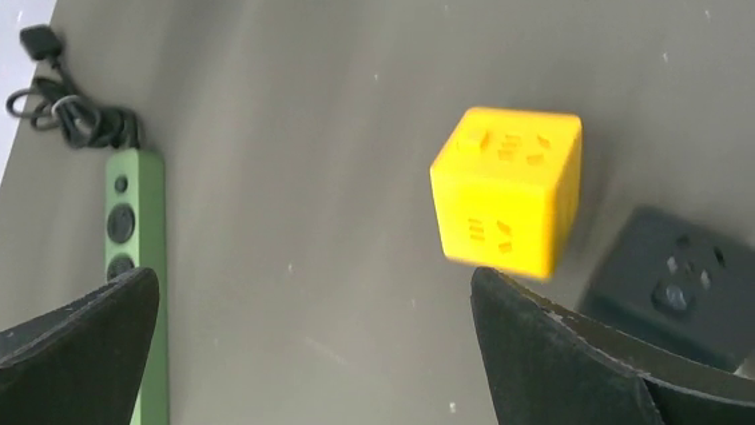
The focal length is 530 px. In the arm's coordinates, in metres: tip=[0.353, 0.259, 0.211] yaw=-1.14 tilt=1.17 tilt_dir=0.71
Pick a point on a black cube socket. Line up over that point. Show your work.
Black cube socket: at (672, 284)
Where the gripper would land: (491, 301)
Gap right in the image ≈ 0.091 m
Gap up in the image ≈ 0.003 m
Image right, in the arm's axes = (cos(yaw), sin(yaw)) = (cos(-1.14), sin(-1.14)) = (0.418, -0.909)
Image up, in the arm's axes = (-sin(yaw), cos(yaw)) = (0.909, 0.418)
Move = gap right × image right + gap up × image up = 0.091 × (0.418, -0.909) + 0.003 × (0.909, 0.418) = (0.041, -0.081) m
Goal = tip + move = (0.353, 0.259) + (0.041, -0.081) = (0.394, 0.178) m
Length of the move = √(0.041² + (-0.081)²) = 0.091 m
Lined up before the move (within 0.02 m)? 0.091 ≥ 0.02, so no
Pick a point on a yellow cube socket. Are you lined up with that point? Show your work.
Yellow cube socket: at (507, 169)
Where the gripper would land: (491, 301)
Gap right in the image ≈ 0.030 m
Gap up in the image ≈ 0.059 m
Image right, in the arm's axes = (cos(yaw), sin(yaw)) = (cos(-1.14), sin(-1.14)) = (0.418, -0.909)
Image up, in the arm's axes = (-sin(yaw), cos(yaw)) = (0.909, 0.418)
Move = gap right × image right + gap up × image up = 0.030 × (0.418, -0.909) + 0.059 × (0.909, 0.418) = (0.066, -0.003) m
Goal = tip + move = (0.353, 0.259) + (0.066, -0.003) = (0.419, 0.256) m
Length of the move = √(0.066² + (-0.003)²) = 0.066 m
Lined up (within 0.02 m)? 0.066 ≥ 0.02, so no
